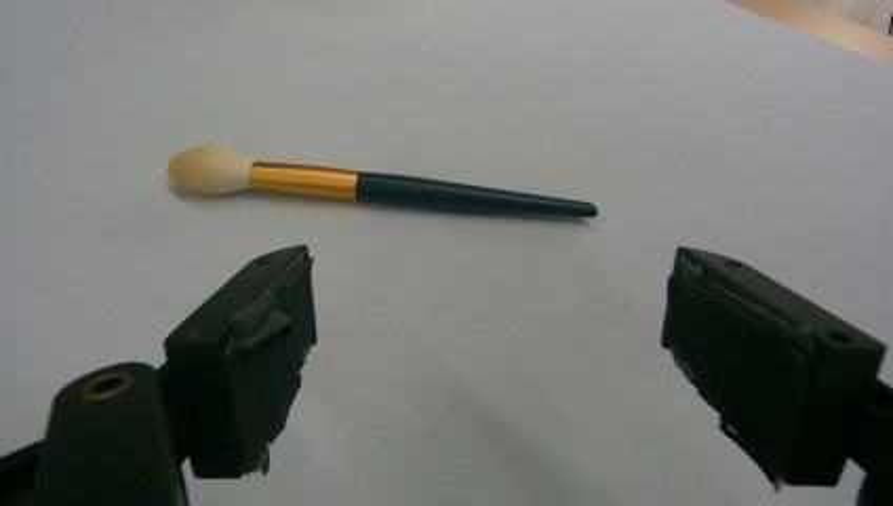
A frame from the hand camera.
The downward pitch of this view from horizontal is 55 deg.
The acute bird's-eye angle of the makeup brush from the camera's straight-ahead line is 86 deg.
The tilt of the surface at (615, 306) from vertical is 90 deg.
